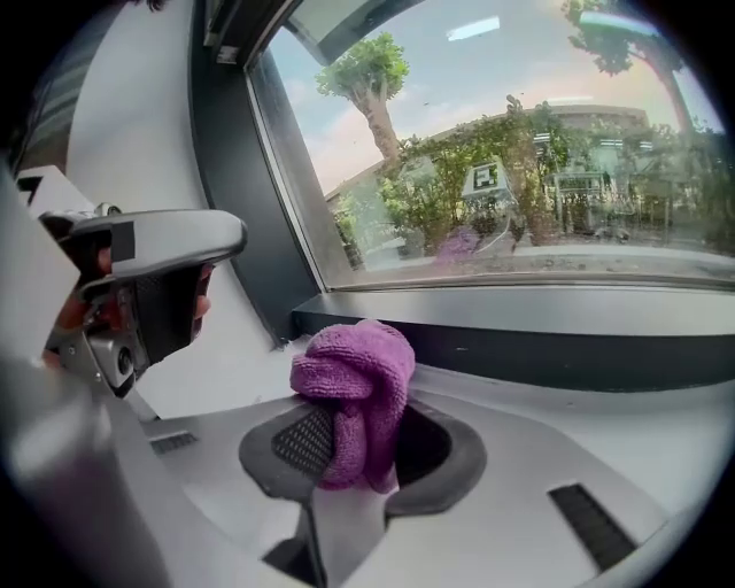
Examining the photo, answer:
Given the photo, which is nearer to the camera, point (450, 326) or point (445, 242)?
point (450, 326)

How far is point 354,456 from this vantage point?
7.3 cm

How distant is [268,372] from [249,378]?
0.041 meters

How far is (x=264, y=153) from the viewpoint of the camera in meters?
0.227

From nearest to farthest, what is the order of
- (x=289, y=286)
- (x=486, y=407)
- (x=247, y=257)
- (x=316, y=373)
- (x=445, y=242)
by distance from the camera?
1. (x=316, y=373)
2. (x=486, y=407)
3. (x=445, y=242)
4. (x=247, y=257)
5. (x=289, y=286)

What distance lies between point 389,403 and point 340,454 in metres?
0.043

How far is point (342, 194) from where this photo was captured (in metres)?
0.250

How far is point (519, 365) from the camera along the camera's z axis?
9.6 cm

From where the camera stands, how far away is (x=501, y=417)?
0.296 ft

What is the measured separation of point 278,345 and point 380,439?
0.868 feet

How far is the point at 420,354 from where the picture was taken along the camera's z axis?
5.94 inches

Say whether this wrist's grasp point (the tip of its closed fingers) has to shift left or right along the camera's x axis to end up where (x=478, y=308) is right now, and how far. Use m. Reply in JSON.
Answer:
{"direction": "right", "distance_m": 0.097}

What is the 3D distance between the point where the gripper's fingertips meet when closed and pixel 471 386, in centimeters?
9.3

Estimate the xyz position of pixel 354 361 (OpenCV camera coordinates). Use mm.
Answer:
(-6, 26, 74)

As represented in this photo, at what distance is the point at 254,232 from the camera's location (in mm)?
236

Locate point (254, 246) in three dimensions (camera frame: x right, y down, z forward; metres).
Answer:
(-0.178, -0.086, 0.238)

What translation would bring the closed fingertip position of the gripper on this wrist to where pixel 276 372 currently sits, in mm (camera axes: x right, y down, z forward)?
(-131, 55, 126)

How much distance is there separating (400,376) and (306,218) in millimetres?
321

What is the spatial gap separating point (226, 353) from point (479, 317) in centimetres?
35.2

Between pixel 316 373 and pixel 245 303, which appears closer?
pixel 316 373

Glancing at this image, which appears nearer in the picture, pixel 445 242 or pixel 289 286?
pixel 445 242

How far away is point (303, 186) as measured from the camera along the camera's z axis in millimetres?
283

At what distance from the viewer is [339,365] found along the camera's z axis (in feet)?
0.247

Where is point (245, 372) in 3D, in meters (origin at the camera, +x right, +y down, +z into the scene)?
(-0.218, 0.128, 0.258)

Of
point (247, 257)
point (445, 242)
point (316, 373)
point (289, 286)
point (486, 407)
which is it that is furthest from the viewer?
point (289, 286)

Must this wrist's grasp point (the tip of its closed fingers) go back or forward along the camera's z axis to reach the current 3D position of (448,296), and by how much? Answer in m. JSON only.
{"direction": "forward", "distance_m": 0.054}

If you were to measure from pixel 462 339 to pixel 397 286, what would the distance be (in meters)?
0.127
